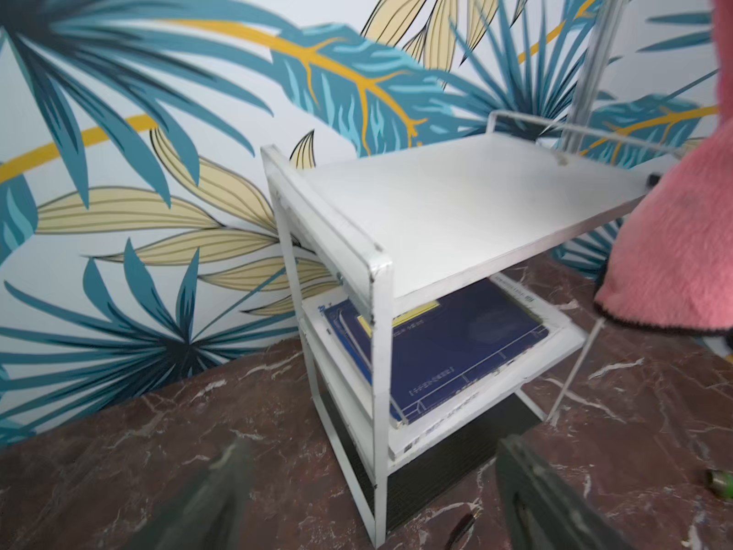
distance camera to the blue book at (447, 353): 31 cm.
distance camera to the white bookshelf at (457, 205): 24 cm.
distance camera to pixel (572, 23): 59 cm.
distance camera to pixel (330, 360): 32 cm.
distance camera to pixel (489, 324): 33 cm.
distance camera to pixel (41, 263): 39 cm.
